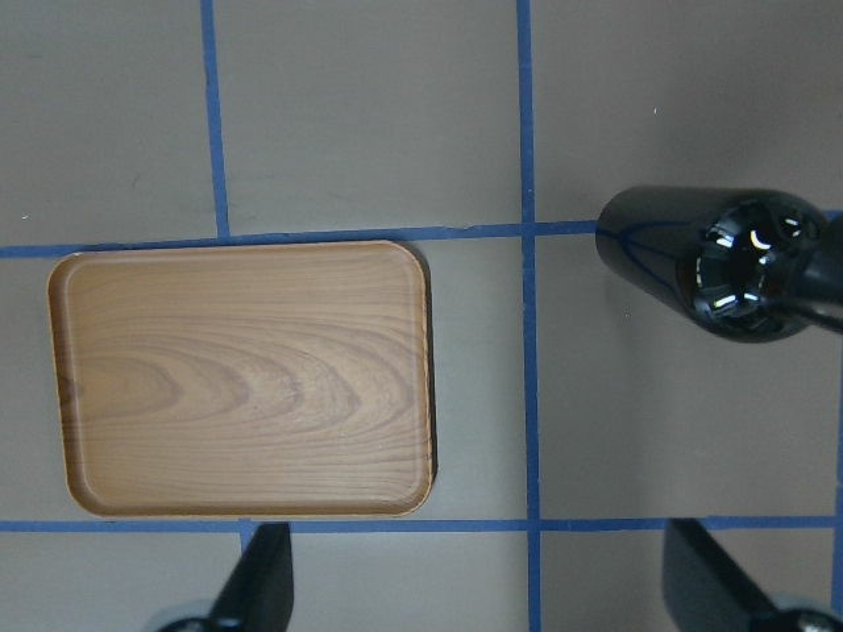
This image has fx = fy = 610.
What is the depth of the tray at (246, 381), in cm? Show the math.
Real size ≈ 31.2 cm
Edges: (59, 390), (428, 376)
Size in the image = √((428 − 59)² + (390 − 376)²) = 369 px
Depth = focal length × real size ÷ size in the image = 610 × 31.2 ÷ 369 = 51.6 cm
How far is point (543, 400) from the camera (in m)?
0.490
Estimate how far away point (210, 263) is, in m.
0.494
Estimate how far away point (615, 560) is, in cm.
50.1
